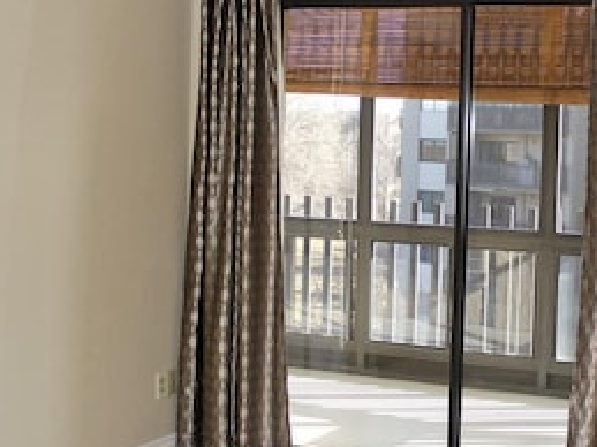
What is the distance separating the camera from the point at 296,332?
211 inches

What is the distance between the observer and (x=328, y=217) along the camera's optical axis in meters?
5.22

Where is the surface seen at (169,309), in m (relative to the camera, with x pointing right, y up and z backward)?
(-0.55, -0.37, -5.30)

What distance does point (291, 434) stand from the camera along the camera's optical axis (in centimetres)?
516

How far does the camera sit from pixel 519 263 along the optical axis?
4811mm

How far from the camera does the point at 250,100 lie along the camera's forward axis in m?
5.01

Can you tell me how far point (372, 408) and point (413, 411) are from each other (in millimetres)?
197

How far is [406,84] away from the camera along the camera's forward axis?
16.4 feet

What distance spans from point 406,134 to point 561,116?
673 mm

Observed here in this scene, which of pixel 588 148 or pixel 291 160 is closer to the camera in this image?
pixel 588 148

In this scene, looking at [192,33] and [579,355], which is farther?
[192,33]

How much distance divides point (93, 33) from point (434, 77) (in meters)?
1.36

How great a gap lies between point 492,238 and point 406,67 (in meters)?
0.79

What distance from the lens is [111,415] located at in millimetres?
5014

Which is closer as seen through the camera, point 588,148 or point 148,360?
point 588,148

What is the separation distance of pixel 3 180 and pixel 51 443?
1033 mm

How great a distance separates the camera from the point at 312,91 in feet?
17.1

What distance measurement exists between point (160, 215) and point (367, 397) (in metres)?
1.17

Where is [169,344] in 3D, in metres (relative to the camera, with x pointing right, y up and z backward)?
(-0.55, -0.52, -5.31)

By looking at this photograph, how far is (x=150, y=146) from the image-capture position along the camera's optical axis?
16.8 ft

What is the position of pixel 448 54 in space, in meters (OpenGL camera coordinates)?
(0.61, 0.69, -4.88)
